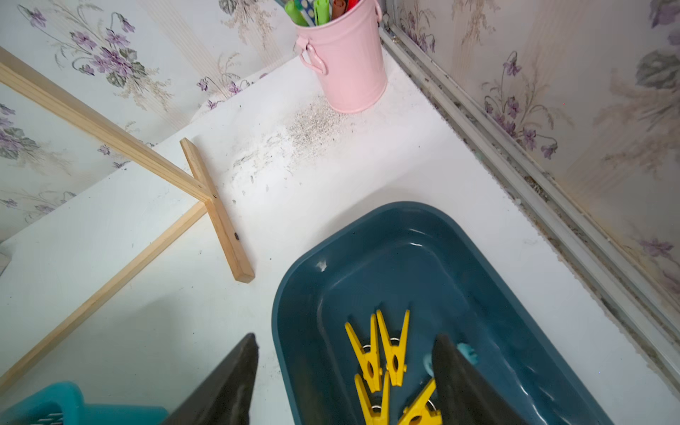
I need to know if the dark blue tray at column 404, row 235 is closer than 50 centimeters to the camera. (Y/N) Y.
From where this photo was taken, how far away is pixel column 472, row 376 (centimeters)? 7.1 centimeters.
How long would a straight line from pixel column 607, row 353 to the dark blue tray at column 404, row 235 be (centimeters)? 16.5 centimeters.
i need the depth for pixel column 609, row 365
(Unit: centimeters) 17.4 centimeters.
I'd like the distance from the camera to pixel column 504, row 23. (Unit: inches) 9.8 inches.
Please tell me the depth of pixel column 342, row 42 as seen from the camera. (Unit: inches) 10.0 inches.
